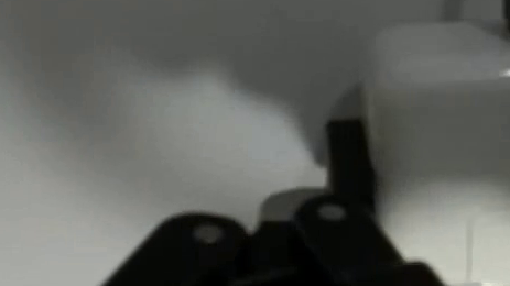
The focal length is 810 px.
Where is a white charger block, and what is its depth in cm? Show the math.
Location: (495, 111)
Opposite edges: (495, 25), (503, 283)
Apparent span = sqrt((503 - 495)^2 + (283 - 25)^2) = 258 px
Real span: about 4.9 cm
Depth = focal length * real span / apparent span = 810 * 4.9 / 258 = 15.4 cm
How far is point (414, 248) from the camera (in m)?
0.152
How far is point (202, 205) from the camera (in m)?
0.190
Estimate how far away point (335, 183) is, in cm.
14.0
